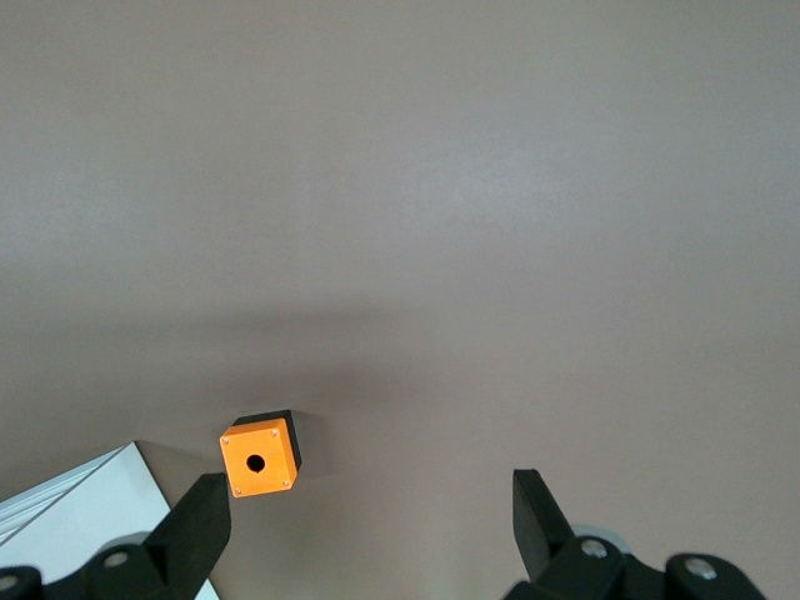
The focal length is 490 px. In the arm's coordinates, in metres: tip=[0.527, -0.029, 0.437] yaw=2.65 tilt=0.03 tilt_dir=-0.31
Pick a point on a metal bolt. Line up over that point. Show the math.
Metal bolt: pixel (698, 568)
Going straight down, the gripper lands at: (402, 307)
Offset right in the picture ≈ 0.071 m
Offset up in the picture ≈ 0.014 m, ignoring height (the point only appears below the landing spot because of the viewpoint)
Picture right, in the arm's axes = (cos(yaw), sin(yaw)) = (cos(2.65), sin(2.65)) = (-0.882, 0.472)
Picture up, in the arm's axes = (-sin(yaw), cos(yaw)) = (-0.472, -0.882)
Move = offset right × picture right + offset up × picture up = 0.071 × (-0.882, 0.472) + 0.014 × (-0.472, -0.882) = (-0.069, 0.021) m
Target = tip + move = (0.527, -0.029) + (-0.069, 0.021) = (0.458, -0.008) m
Length of the move = √((-0.069)² + 0.021²) = 0.072 m
Already lined up (within 0.02 m)? 0.072 ≥ 0.02, so no
